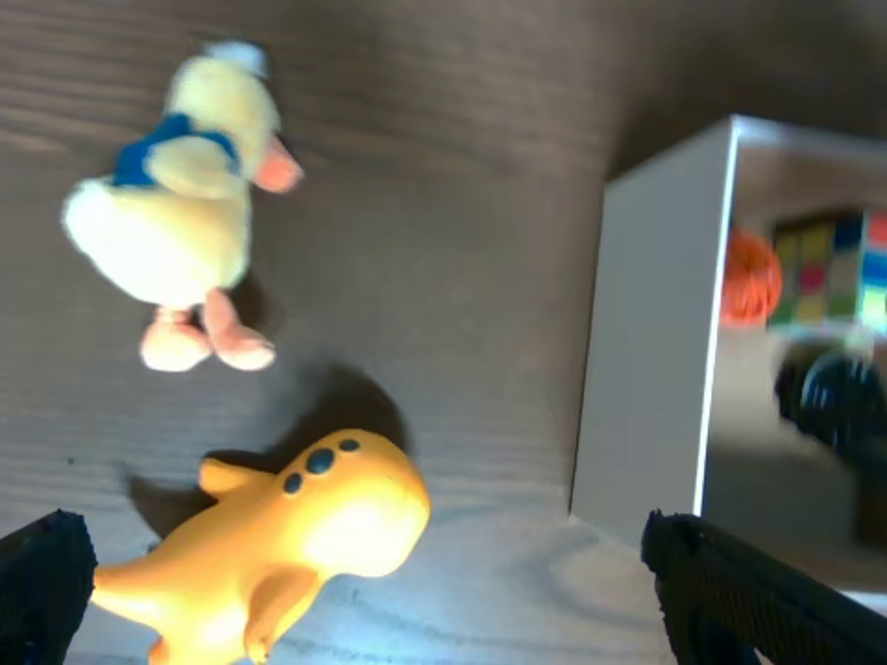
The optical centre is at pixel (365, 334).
### What is the vector from the point where the gripper's fingertips close together to the yellow plush duck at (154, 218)? Camera axes: x right, y down, z forward. Unit: m.
(-0.086, -0.081, 0.151)

### How far is the yellow toy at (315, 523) from the closed-fingertip point along each camera axis (x right, y down, z forward)? Report x, y, z in m, measured from the fingertips.
(-0.021, 0.046, 0.156)

